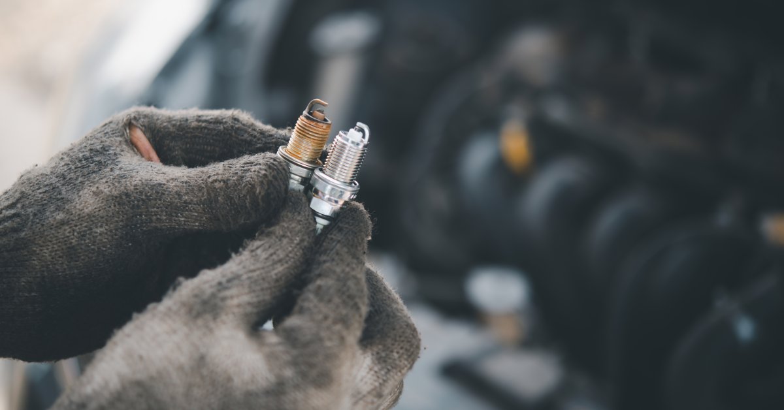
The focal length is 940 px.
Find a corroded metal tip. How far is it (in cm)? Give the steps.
Location: (310, 134)
Opposite edges: (302, 160), (320, 100)
Size in pixels = √((320 - 302)² + (160 - 100)²) = 63 px
Real size ≈ 2.4 cm
Distance = focal length × real size / size in pixels = 940 × 2.4 / 63 = 35.8 cm
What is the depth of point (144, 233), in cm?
35.3
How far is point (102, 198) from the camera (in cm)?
34.9
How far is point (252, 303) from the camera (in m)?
0.329
